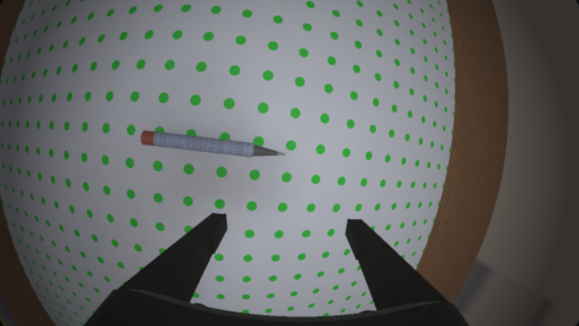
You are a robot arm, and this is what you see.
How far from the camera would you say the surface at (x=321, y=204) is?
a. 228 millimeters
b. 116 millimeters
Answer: a
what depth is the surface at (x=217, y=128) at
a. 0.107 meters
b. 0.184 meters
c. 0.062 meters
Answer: b
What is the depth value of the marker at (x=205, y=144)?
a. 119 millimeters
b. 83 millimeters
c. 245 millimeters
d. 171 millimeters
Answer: d
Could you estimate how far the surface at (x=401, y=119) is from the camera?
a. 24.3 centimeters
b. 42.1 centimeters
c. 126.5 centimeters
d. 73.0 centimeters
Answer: a
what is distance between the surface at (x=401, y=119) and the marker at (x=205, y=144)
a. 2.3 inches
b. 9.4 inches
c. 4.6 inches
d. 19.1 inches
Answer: b
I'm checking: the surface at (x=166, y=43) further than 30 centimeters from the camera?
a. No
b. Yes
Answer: a
